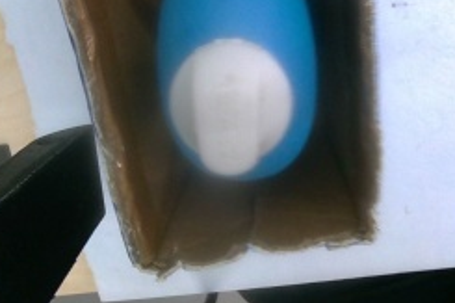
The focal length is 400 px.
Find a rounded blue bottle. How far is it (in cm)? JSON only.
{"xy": [246, 13], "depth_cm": 11.7}
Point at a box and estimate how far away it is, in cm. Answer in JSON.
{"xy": [194, 216], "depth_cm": 18.2}
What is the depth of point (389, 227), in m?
0.330
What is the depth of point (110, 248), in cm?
34.7
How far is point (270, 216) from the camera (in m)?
0.166
